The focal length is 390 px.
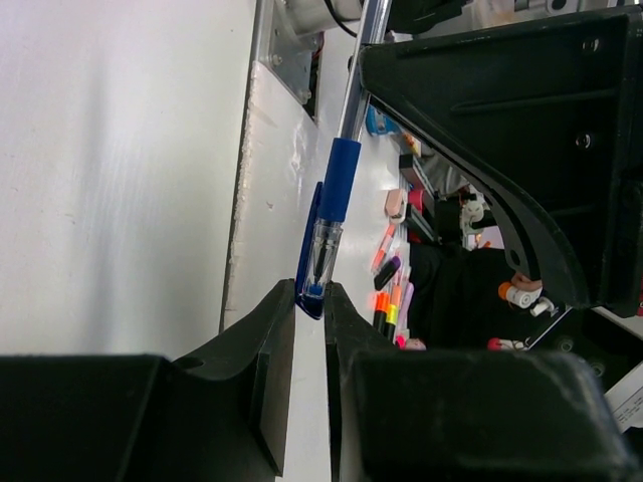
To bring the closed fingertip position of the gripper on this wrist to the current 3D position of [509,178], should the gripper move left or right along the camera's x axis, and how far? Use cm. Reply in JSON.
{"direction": "right", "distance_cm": 7.1}

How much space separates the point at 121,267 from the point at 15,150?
78mm

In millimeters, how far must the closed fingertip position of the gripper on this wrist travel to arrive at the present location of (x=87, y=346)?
136

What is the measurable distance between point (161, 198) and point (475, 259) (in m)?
0.921

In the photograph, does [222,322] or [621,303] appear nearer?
[621,303]

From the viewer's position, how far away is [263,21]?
0.358m

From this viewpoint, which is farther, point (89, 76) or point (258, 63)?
point (258, 63)

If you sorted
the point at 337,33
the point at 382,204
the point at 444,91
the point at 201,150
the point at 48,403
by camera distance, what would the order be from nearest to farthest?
the point at 48,403, the point at 444,91, the point at 201,150, the point at 337,33, the point at 382,204

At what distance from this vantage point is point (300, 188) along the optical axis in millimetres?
419

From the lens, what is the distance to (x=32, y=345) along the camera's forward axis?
181 millimetres

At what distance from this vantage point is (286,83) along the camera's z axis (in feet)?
1.279

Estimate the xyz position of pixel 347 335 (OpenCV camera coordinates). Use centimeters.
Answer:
(0.5, 2.2, 9.0)

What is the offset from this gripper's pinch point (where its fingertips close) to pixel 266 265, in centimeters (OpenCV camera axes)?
(-4.6, 0.3, 20.7)

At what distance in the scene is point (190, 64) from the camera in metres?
0.278

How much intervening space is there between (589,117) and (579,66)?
0.016 meters

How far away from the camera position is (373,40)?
13.2 cm

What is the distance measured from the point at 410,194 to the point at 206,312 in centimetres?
69.3

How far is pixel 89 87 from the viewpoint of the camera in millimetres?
209

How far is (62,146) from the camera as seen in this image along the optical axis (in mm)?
196

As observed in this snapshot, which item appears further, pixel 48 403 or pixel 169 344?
pixel 169 344

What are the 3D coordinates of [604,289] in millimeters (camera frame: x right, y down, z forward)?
(99, 17, 138)

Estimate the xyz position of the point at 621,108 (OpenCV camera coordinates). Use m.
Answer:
(0.091, -0.041, 0.119)

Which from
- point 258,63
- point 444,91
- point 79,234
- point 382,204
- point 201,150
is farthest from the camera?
point 382,204

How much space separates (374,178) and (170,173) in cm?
44.7

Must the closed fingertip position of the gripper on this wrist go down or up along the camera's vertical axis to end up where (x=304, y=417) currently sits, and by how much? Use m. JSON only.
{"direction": "down", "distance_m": 0.169}

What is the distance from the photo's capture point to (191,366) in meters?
0.072

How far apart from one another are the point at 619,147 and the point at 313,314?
115mm
